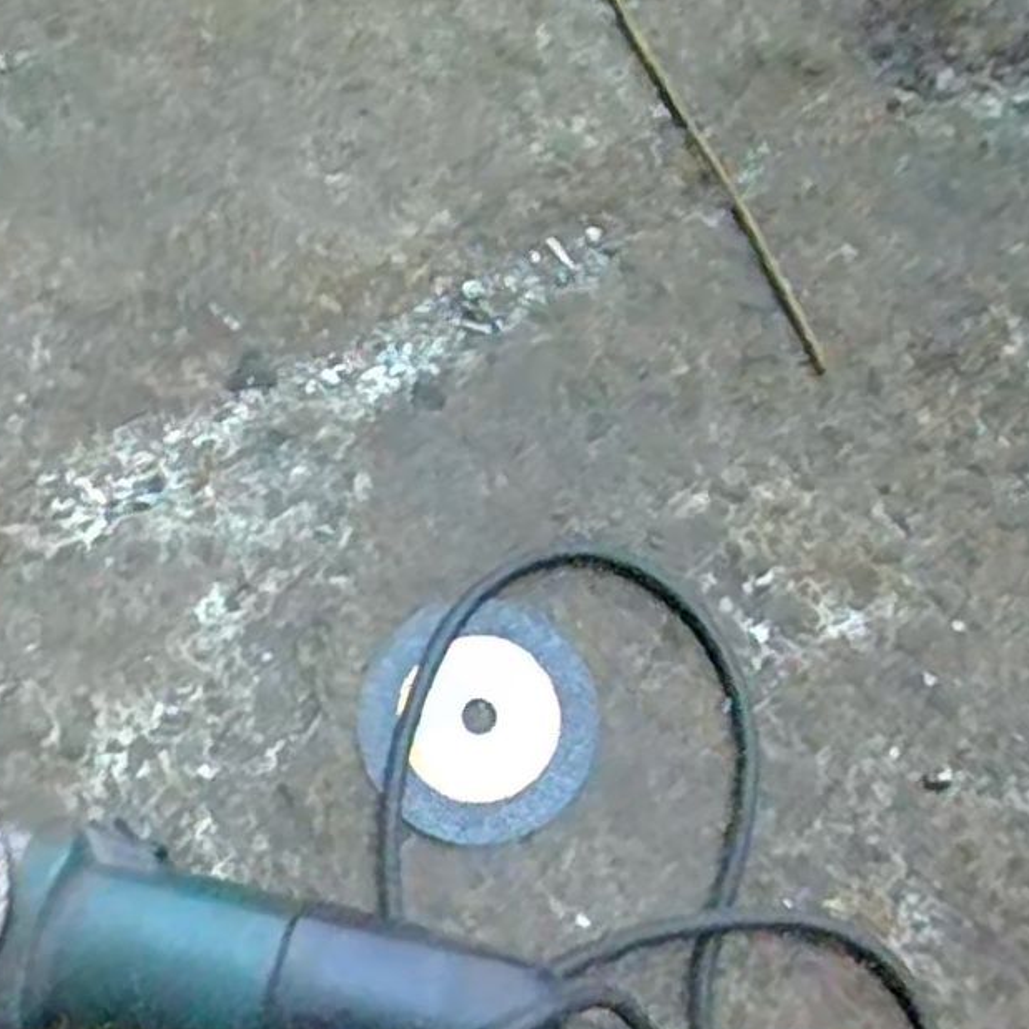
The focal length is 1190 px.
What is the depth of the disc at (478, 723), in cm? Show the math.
Edge pixels: (489, 601), (489, 847)
Real size ≈ 10.7 cm
Apparent size = 847 - 601 = 246 px
Distance = focal length × real size / apparent size = 1190 × 10.7 / 246 = 51.8 cm
